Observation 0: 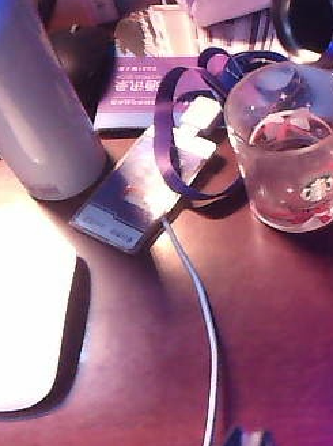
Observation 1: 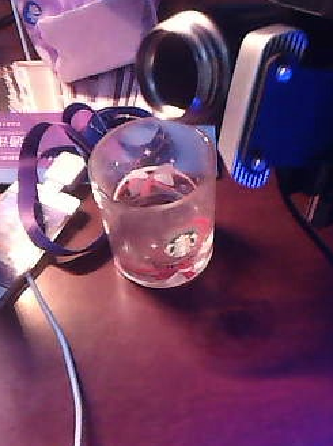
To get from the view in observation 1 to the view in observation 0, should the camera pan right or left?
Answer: left
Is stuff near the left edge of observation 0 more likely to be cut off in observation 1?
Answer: yes
